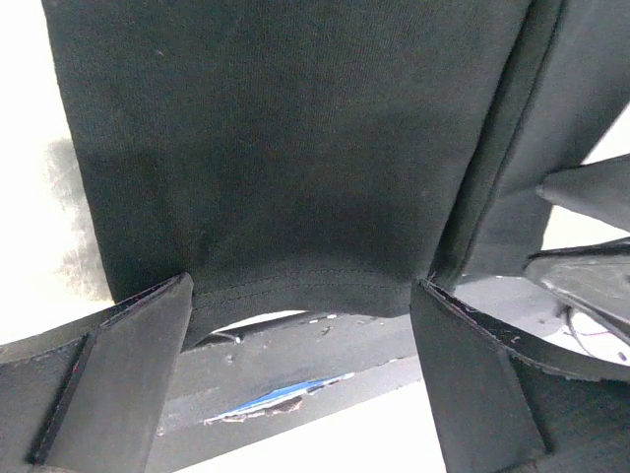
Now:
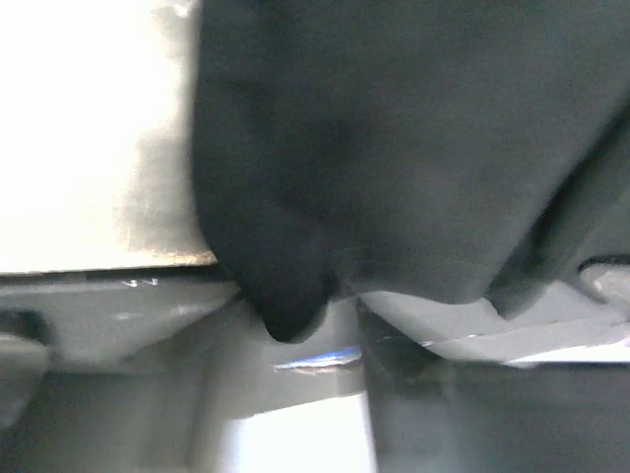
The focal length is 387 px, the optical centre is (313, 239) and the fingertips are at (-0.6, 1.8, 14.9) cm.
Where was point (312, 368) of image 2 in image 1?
[239, 415]
